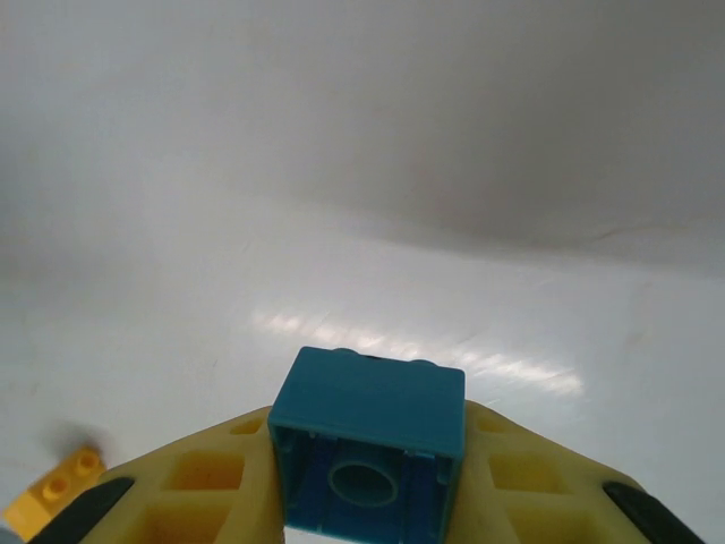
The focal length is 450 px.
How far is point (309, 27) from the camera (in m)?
0.14
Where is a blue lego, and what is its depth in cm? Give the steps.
Pixel: (366, 430)
Endpoints: (271, 433), (462, 461)
Size in pixels = √((462 - 271)² + (461 - 433)²) = 193 px
Physical size ≈ 3.1 cm
Distance = focal length × physical size / size in pixels = 450 × 3.1 / 193 = 7.2 cm
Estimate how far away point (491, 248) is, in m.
0.14
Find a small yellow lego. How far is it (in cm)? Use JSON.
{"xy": [53, 492], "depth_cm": 19.8}
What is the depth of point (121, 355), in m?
0.20
